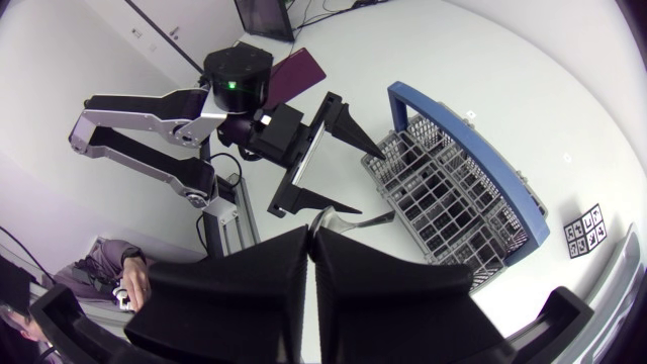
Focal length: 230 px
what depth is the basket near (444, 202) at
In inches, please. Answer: 9 inches.
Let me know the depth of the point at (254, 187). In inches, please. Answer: 21 inches.
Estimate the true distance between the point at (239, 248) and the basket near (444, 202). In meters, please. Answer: 0.38 meters.
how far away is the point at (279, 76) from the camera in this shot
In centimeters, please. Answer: 72 centimeters.
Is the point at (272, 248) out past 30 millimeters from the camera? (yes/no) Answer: Yes.
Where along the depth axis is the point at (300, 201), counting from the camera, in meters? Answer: 0.25 meters.
